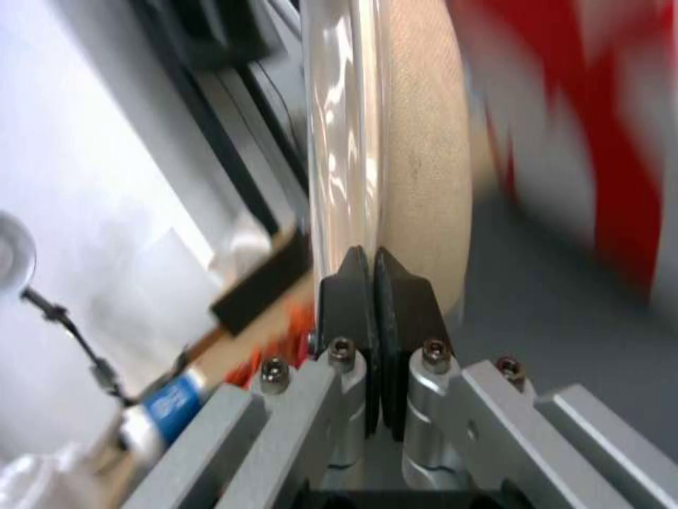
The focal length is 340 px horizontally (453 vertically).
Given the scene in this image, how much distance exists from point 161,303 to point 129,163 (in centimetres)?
26.8

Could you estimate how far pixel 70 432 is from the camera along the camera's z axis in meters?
1.009

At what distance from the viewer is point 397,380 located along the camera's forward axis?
0.315ft

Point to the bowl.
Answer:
[423,141]

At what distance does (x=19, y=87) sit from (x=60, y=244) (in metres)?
0.249

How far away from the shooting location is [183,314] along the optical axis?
873mm

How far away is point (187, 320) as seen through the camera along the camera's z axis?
0.886m

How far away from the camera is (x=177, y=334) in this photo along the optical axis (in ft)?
2.981

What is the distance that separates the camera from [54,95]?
675mm

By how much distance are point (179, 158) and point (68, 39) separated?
0.275m

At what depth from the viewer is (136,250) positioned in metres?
0.794

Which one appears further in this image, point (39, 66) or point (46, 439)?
point (46, 439)

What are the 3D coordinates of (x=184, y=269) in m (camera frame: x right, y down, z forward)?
(-0.364, 0.023, 0.804)

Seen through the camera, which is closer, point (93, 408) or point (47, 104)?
point (47, 104)

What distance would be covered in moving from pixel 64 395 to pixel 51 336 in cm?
16.8

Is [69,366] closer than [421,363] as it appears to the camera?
No

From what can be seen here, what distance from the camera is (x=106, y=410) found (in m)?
0.987

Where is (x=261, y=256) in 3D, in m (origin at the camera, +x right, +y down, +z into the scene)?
(-0.160, -0.001, 0.700)
